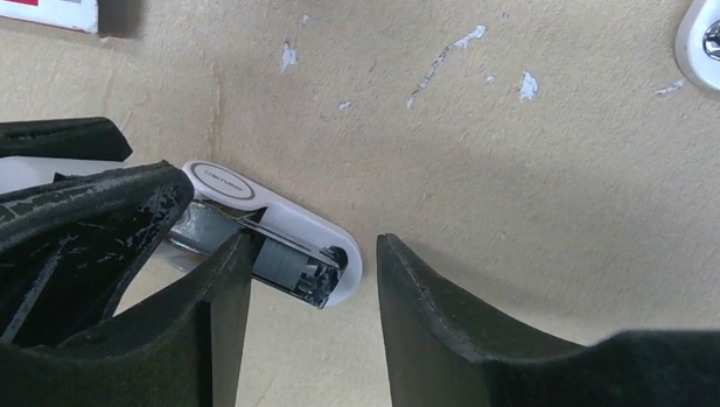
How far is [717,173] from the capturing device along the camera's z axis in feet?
0.49

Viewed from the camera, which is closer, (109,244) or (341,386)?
(109,244)

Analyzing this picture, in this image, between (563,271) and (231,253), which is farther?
(563,271)

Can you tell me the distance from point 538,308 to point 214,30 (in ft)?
0.45

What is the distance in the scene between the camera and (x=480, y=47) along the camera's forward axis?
0.15 m

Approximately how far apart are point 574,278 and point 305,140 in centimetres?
9.5

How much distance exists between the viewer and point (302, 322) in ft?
0.60

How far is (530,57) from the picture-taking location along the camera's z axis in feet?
0.48

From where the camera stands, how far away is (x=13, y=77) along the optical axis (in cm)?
16.9

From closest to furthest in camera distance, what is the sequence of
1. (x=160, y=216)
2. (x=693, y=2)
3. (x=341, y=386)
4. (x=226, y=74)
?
(x=160, y=216), (x=693, y=2), (x=226, y=74), (x=341, y=386)

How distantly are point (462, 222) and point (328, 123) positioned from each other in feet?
0.17

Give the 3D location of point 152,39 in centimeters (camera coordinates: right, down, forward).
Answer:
(-6.8, -5.3, 15.8)

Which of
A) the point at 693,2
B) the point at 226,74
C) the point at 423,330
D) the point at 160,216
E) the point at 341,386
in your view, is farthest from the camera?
the point at 341,386

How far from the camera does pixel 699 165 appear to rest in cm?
14.9

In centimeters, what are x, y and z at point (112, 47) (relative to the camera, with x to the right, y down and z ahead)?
(-8.2, -5.2, 16.1)

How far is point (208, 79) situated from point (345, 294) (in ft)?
0.28

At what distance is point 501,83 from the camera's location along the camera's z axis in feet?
0.49

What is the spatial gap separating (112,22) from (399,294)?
12.2 cm

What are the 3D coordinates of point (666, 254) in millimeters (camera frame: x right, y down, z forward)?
(91, 15, 158)

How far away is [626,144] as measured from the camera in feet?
0.49

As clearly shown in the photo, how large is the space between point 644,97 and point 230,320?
125 mm

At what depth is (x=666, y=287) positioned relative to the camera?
0.16 metres

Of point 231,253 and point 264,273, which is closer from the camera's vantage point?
point 231,253
